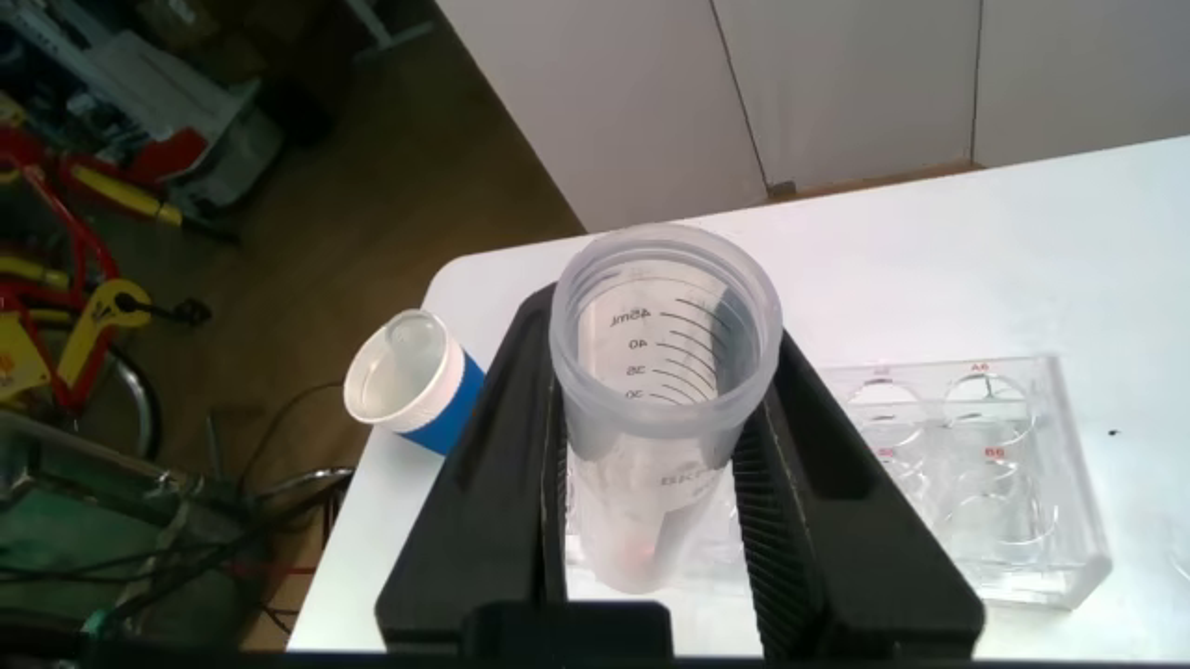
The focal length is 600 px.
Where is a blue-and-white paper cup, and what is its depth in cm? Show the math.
Location: (415, 378)
Edge pixels: (391, 428), (443, 325)
Span in the image = √((443 - 391)² + (428 - 325)²) = 115 px
True span ≈ 6.7 cm
Distance from the camera = focal length · true span / span in the image = 600 · 6.7 / 115 = 35.0 cm
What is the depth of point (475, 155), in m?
2.192
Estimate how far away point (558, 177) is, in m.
1.250
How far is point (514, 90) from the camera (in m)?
1.094
